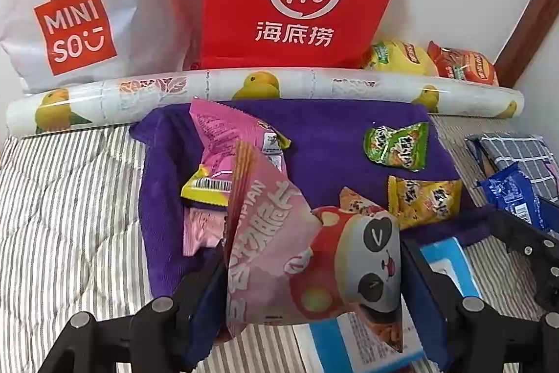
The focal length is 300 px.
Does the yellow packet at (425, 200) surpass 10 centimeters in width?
no
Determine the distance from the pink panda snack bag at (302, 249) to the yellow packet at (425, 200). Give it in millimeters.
236 millimeters
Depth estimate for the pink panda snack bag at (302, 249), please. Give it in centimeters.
9.4 centimeters
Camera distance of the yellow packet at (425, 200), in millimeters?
299 millimeters
